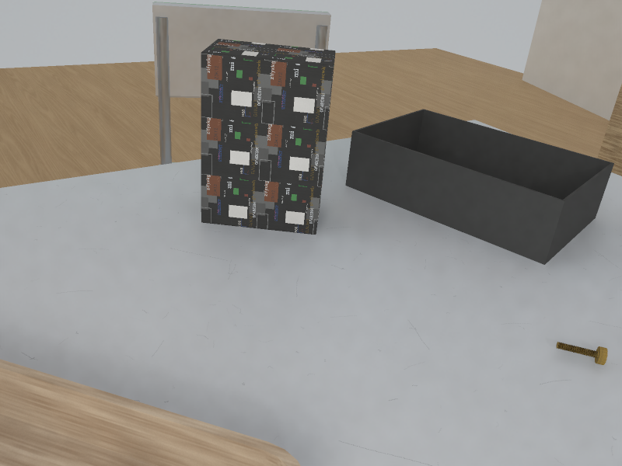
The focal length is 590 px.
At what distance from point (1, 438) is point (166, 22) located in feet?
3.973

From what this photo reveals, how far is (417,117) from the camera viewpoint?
0.715 m

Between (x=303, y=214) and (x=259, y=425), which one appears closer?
(x=259, y=425)

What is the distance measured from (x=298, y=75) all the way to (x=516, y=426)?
0.302 m

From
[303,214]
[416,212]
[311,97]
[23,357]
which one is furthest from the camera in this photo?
[416,212]

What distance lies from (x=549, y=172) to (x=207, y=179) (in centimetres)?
37.3

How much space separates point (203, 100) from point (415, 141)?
32.8cm

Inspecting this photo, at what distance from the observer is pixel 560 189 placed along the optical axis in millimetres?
643

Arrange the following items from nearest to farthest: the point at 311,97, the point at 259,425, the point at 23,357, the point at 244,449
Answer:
the point at 244,449 < the point at 259,425 < the point at 23,357 < the point at 311,97

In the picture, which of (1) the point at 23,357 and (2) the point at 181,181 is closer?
(1) the point at 23,357

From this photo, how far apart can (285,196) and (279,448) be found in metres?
0.286

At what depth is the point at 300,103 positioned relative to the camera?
0.486 metres

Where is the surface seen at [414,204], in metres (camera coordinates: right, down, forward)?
(0.105, -0.029, 0.599)

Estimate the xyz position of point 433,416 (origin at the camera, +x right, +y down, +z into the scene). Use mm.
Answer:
(73, 109, 350)

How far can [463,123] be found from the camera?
69.3 cm

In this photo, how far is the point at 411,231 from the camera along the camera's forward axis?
564 millimetres

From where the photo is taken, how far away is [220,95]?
0.487 meters

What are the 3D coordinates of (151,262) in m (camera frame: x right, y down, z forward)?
(-0.128, 0.024, 0.475)

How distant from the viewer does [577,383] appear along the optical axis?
15.30 inches

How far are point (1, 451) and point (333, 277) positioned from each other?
262mm

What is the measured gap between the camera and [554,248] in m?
0.535

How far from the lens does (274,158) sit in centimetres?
51.0

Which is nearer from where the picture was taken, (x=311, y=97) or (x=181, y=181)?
(x=311, y=97)
